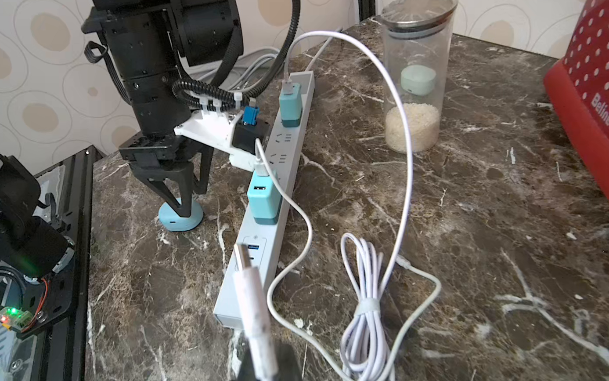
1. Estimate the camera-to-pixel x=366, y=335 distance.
24.6cm
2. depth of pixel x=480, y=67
49.4cm
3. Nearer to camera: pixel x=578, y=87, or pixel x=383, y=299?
pixel x=383, y=299
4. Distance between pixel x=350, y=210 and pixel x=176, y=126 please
21.3cm
